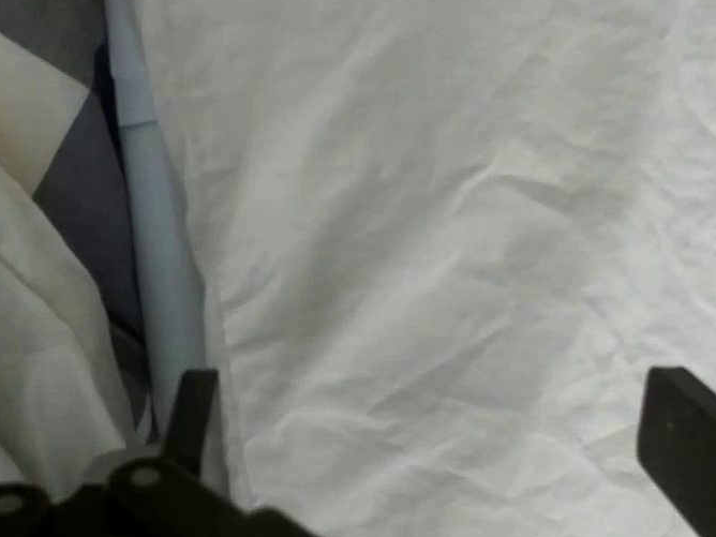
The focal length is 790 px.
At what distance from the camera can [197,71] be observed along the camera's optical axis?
0.179 m

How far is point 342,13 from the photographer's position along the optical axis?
7.11 inches

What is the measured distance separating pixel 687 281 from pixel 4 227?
177 mm

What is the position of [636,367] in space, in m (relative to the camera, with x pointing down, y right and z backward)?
(0.026, 0.071, -0.211)

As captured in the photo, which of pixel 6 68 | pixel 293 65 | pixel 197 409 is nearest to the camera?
pixel 197 409

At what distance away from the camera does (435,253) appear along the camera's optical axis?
0.189 m

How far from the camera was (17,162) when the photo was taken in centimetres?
20.6

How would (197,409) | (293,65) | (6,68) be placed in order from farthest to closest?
(6,68) → (293,65) → (197,409)

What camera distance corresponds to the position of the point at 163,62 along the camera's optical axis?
7.26 inches

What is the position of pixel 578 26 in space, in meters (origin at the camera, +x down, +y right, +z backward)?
(-0.059, 0.054, -0.202)

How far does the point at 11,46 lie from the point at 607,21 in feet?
0.508

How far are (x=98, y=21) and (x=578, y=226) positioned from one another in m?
0.144

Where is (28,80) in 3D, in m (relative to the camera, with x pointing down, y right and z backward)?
(-0.051, -0.090, -0.209)

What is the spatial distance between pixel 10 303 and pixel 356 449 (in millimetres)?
88

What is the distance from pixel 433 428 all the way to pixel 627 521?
0.059m

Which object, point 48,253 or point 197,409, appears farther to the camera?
point 48,253

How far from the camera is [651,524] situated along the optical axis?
0.209 metres

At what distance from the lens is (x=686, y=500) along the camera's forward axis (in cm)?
14.9

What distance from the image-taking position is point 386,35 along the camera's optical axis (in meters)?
0.184

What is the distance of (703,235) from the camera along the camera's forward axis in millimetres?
226

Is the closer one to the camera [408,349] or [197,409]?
[197,409]

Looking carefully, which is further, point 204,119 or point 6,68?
point 6,68

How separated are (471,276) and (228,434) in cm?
7.0
